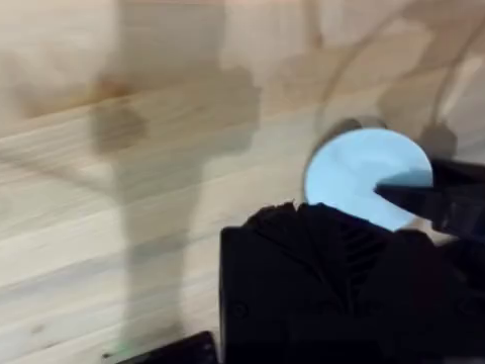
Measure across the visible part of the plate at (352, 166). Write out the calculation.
Real size ≈ 11.0 cm
Edge pixels: (312, 151), (421, 186)
Size in the image = sqrt((421 - 312)^2 + (186 - 151)^2) = 114 px
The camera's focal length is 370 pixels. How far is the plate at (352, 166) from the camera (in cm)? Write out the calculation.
Distance = focal length * real size / size in the image = 370 * 11.0 / 114 = 35.7 cm
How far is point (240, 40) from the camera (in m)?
0.28
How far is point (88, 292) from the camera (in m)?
0.35
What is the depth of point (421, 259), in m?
0.15
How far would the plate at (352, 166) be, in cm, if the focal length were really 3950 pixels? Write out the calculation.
Distance = focal length * real size / size in the image = 3950 * 11.0 / 114 = 381.1 cm
